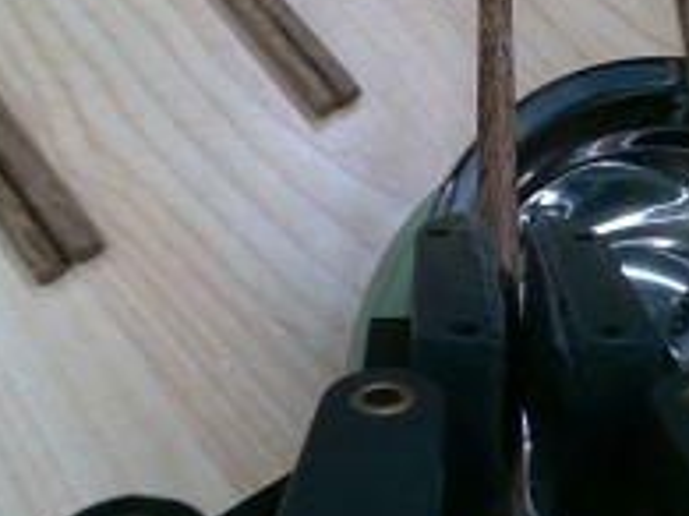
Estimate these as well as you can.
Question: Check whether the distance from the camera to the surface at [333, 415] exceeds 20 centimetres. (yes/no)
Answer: no

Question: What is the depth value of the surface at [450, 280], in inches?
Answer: approximately 3.4 inches

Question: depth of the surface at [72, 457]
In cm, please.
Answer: approximately 16.6 centimetres

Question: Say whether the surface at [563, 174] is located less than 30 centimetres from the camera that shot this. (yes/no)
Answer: yes

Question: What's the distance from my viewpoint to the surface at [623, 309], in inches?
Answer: approximately 3.1 inches

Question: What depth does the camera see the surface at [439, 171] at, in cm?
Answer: approximately 20.3 centimetres

